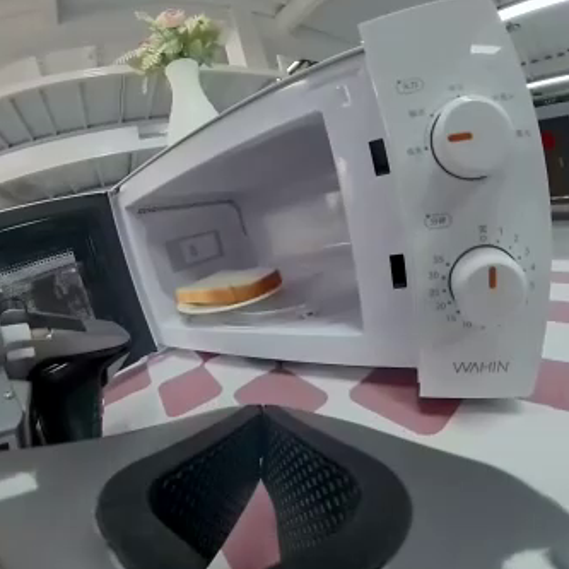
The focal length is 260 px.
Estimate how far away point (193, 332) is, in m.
0.318
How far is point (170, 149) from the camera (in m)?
0.242
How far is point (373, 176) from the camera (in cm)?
15.9
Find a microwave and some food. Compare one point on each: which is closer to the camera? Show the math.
Microwave: pixel (383, 176), depth ≈ 15.5 cm
Food: pixel (231, 286), depth ≈ 31.4 cm
Comparison: 15.5 < 31.4
Answer: microwave
